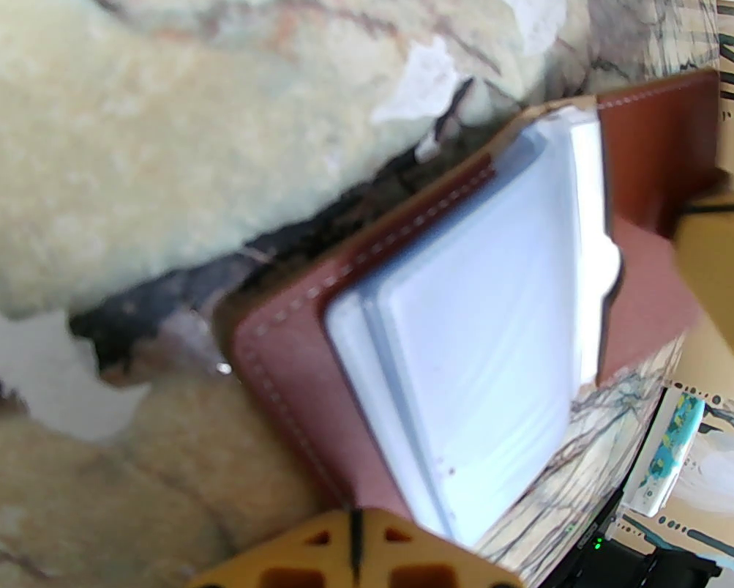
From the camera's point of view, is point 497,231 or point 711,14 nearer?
point 497,231

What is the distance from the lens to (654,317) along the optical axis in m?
0.142

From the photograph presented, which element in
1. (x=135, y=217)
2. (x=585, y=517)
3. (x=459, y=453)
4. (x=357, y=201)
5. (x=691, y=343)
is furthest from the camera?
(x=691, y=343)

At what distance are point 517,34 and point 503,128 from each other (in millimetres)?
23

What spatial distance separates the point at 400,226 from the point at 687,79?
0.100 meters

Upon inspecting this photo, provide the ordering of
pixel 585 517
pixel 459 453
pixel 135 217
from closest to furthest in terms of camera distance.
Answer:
pixel 135 217 → pixel 459 453 → pixel 585 517

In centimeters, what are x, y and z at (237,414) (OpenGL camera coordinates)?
(-1.9, -1.8, -7.0)

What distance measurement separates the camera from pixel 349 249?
70 millimetres

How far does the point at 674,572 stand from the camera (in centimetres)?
29.2

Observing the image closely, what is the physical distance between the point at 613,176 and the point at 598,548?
0.397 meters

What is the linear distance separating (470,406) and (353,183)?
0.050 meters

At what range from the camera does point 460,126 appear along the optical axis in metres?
0.088

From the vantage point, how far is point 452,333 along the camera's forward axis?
0.082 meters

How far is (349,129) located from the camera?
7.0 centimetres

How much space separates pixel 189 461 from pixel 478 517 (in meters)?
0.085

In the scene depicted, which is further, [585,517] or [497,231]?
[585,517]

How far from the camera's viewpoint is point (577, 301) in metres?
0.119

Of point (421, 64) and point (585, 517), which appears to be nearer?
point (421, 64)

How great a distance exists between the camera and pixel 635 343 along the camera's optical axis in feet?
0.475

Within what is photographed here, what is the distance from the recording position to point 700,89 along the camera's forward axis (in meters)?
0.104

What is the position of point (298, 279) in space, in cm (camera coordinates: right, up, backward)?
(-0.9, 0.2, -6.7)

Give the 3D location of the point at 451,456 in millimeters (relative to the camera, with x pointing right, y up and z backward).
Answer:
(17, -33, -95)

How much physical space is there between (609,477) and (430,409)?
359mm
